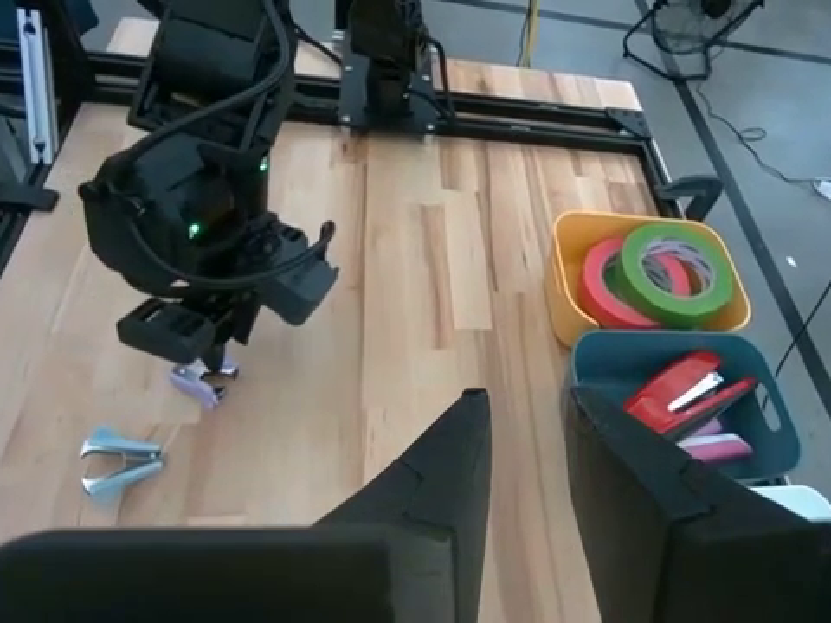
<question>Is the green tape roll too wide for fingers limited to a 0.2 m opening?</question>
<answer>No</answer>
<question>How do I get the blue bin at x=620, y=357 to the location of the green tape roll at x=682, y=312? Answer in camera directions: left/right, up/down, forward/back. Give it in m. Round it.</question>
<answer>0.06 to the right; 0.04 up; 0.00 back</answer>
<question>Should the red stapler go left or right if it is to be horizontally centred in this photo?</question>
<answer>left</answer>
